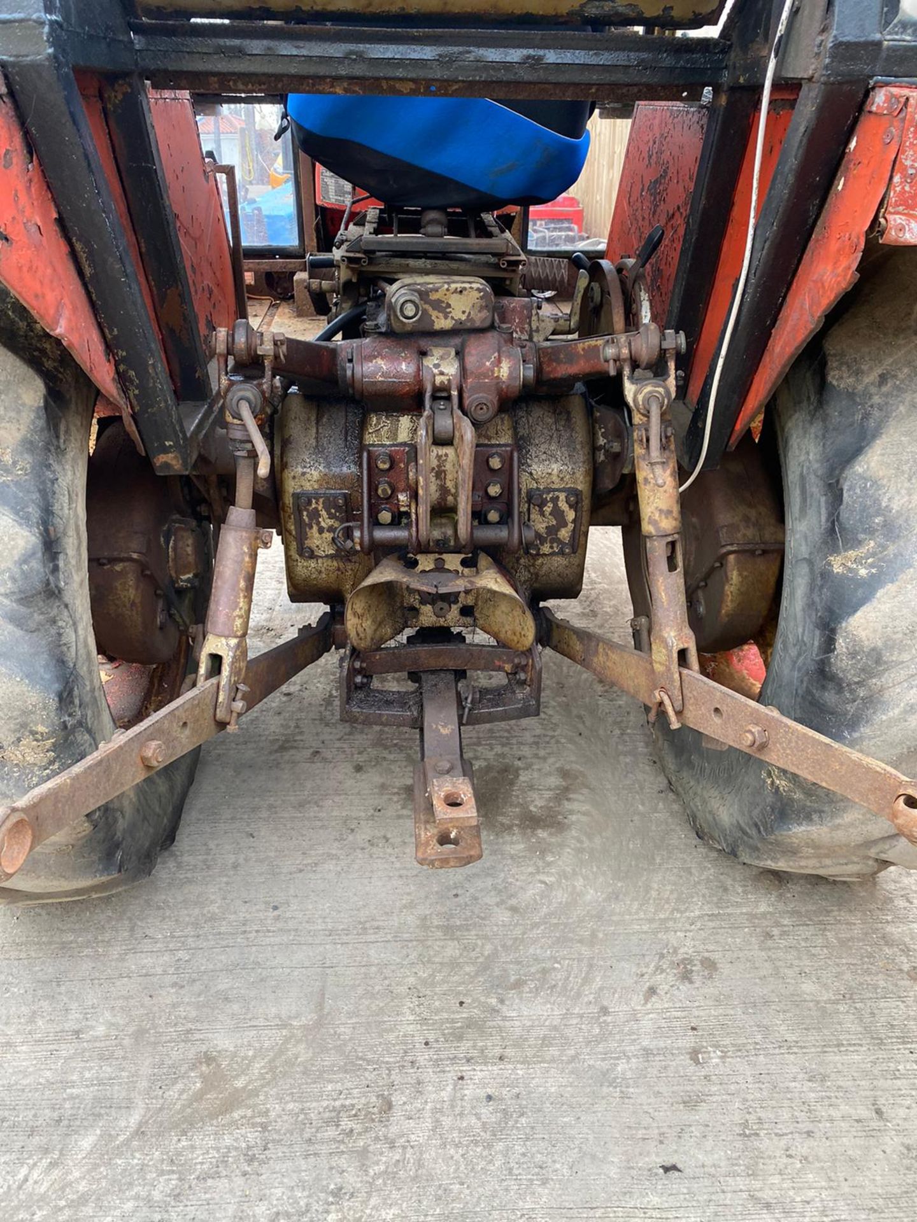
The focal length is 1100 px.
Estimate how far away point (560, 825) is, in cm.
196.3
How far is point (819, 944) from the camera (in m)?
1.724
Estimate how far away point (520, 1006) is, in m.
1.628
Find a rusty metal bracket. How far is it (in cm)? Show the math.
Pixel: (660, 536)
Edges: (649, 379), (675, 723)
Size in pixels = √((675 − 649)² + (723 − 379)²) = 345 px
True size ≈ 46.5 cm
Depth = focal length × true size / size in pixels = 1100 × 46.5 / 345 = 148.3 cm
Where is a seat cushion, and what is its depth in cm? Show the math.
Pixel: (440, 148)
Edges: (293, 131), (582, 165)
Size in pixels = √((582 − 293)² + (165 − 131)²) = 291 px
True size ≈ 47.3 cm
Depth = focal length × true size / size in pixels = 1100 × 47.3 / 291 = 178.8 cm
